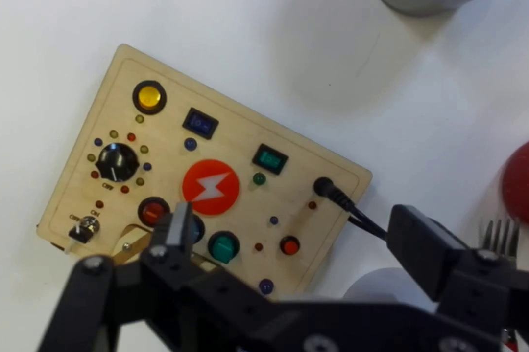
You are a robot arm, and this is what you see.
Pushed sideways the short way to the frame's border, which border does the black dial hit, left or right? Left.
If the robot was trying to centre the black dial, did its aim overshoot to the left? No.
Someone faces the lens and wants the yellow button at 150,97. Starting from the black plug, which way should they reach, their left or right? Right.
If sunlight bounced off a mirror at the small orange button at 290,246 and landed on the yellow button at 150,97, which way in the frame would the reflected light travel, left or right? Left.
